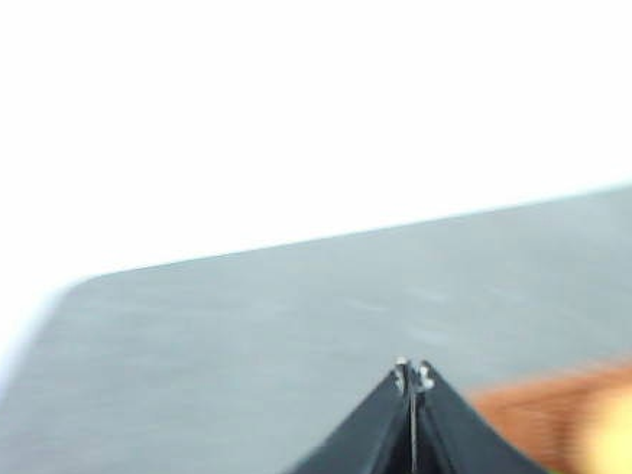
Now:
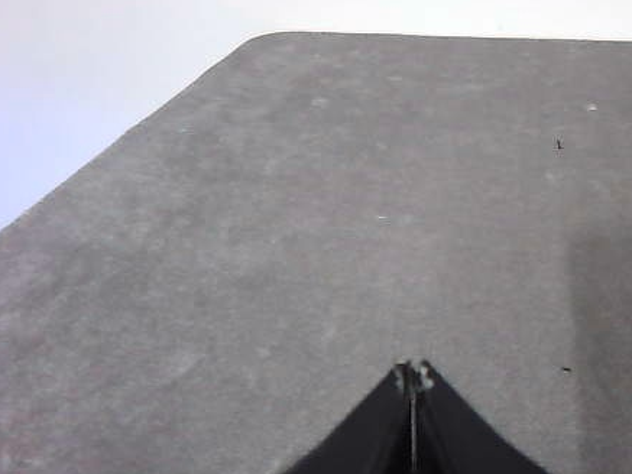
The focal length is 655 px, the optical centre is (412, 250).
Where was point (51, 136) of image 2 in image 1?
out of view
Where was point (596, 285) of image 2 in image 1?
out of view
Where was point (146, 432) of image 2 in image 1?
out of view
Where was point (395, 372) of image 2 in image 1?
on the gripper
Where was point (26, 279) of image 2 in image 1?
out of view
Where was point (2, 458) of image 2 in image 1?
out of view
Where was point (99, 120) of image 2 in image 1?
out of view
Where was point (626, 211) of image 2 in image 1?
hidden
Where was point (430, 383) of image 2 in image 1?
on the gripper
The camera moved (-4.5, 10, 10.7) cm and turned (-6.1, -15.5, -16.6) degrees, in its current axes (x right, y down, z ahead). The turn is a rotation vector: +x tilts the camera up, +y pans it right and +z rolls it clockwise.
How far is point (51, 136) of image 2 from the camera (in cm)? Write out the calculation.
Same point in image 1: out of view, so can't triangulate
Estimated depth ≈ 84.8 cm
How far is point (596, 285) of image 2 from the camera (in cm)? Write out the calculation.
Same point in image 1: out of view, so can't triangulate
Estimated depth ≈ 35.0 cm
